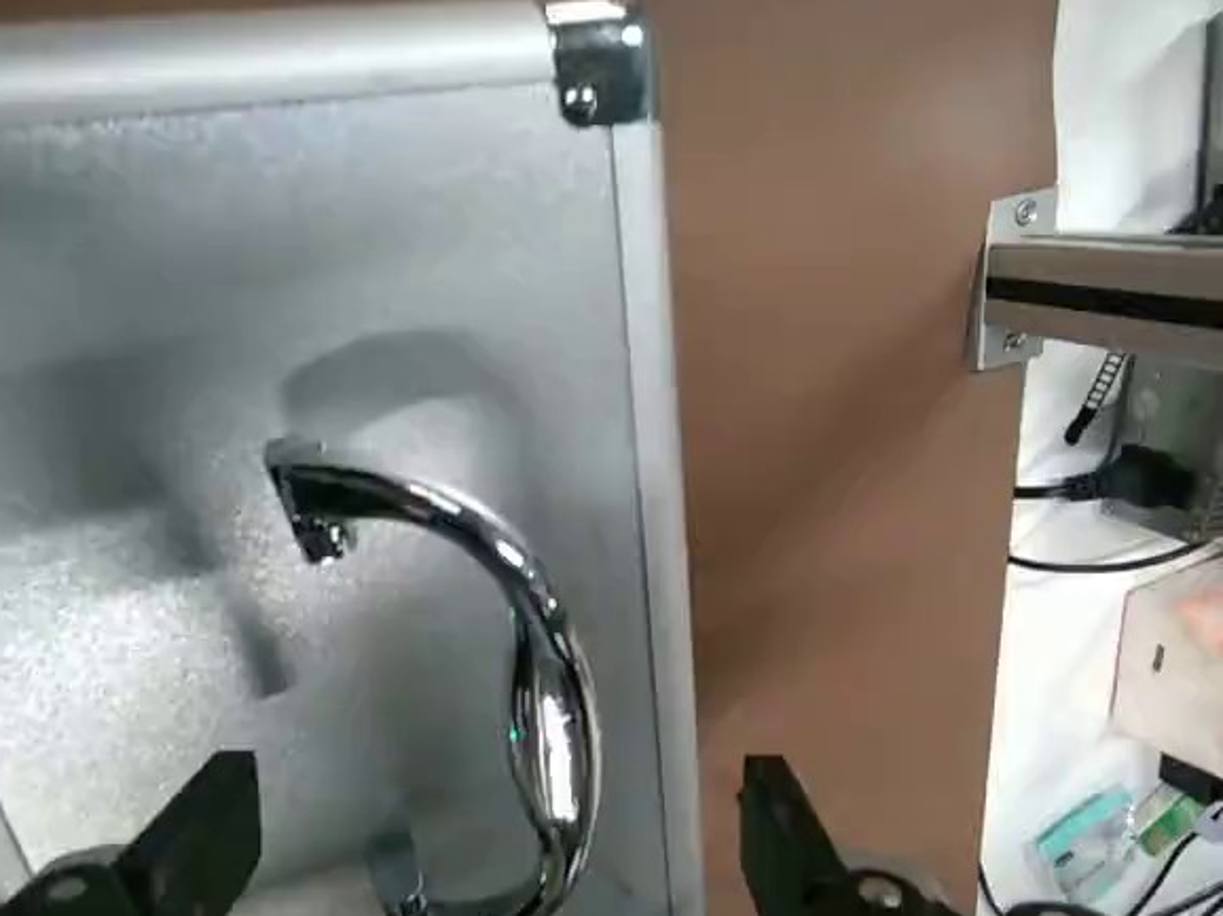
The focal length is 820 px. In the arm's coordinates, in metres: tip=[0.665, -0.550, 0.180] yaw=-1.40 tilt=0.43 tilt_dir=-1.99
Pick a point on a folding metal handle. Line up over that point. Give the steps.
Folding metal handle: pixel (527, 682)
Going straight down, the gripper lands at: (478, 710)
Gap right in the image ≈ 0.007 m
Gap up in the image ≈ 0.013 m
Image right, in the arm's axes = (cos(yaw), sin(yaw)) = (cos(-1.40), sin(-1.40)) = (0.170, -0.985)
Image up, in the arm's axes = (-sin(yaw), cos(yaw)) = (0.985, 0.170)
Move = gap right · image right + gap up · image up = 0.007 · (0.170, -0.985) + 0.013 · (0.985, 0.170) = (0.014, -0.005) m
New position = tip + move = (0.665, -0.550) + (0.014, -0.005) = (0.679, -0.555) m
Distance to move = √(0.014² + (-0.005)²) = 0.015 m
Lined up already (within 0.02 m)? 0.015 < 0.02, so yes
